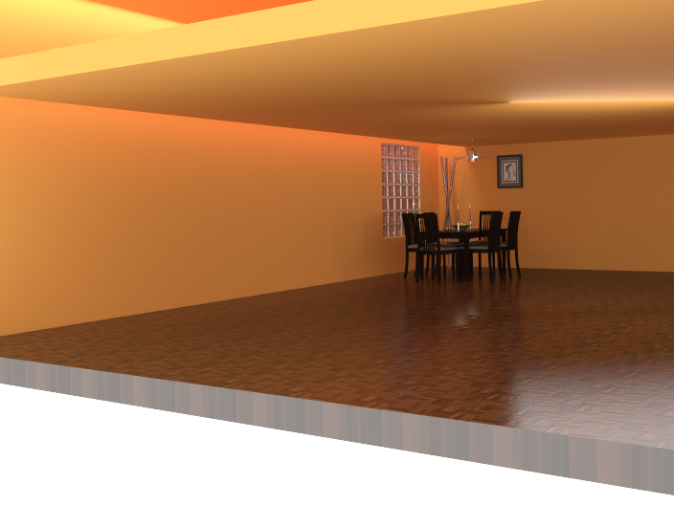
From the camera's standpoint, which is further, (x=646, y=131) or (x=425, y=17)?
(x=646, y=131)

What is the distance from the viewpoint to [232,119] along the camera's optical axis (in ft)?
24.8

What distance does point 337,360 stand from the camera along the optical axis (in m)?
5.08

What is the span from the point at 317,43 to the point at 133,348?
2.55m

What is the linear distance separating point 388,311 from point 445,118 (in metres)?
1.96

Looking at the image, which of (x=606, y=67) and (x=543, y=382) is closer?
(x=543, y=382)

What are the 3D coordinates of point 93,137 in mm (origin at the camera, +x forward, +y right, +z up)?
(6933, -2021, 956)

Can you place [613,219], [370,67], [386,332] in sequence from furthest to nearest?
[613,219] > [386,332] > [370,67]

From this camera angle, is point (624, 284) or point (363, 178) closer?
point (624, 284)

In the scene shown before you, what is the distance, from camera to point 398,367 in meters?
4.82

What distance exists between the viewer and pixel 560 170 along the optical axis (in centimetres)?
1145

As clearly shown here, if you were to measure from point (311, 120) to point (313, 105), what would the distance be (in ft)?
3.70

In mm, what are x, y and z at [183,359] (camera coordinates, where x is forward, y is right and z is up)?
(5181, -937, -650)

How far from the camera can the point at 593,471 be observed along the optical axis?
3.36 m

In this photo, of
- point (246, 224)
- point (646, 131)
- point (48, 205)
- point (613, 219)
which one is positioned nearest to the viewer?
point (48, 205)

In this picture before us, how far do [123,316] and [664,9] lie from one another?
5143 mm

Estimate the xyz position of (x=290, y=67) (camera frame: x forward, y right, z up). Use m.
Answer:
(4.80, -0.27, 1.06)

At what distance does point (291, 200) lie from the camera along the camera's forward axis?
9321mm

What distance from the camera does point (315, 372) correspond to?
4.71 m

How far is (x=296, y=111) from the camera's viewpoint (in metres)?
7.07

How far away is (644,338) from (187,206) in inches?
165

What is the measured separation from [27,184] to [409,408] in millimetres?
3894

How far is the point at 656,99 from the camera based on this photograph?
688 centimetres
